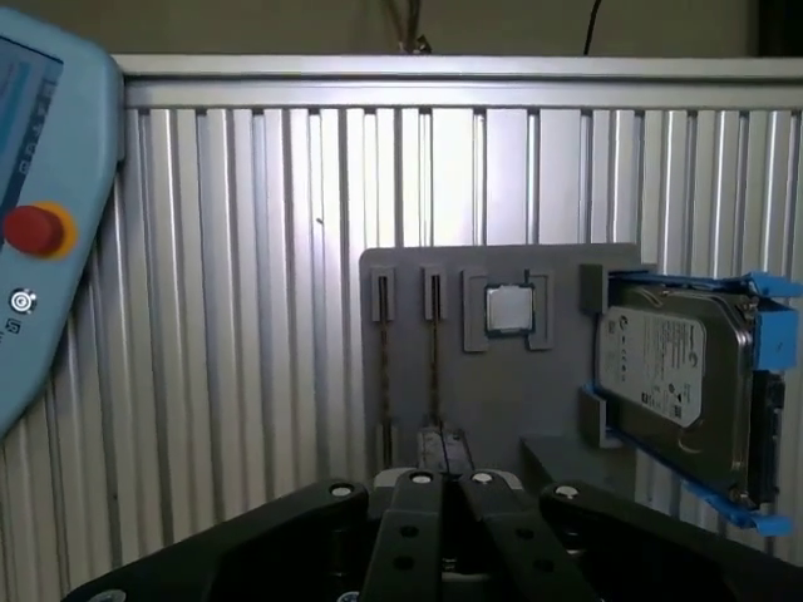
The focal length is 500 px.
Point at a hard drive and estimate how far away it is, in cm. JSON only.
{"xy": [695, 404], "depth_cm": 25.3}
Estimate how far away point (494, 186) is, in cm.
36.0
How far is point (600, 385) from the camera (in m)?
0.356
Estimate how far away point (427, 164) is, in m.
0.357
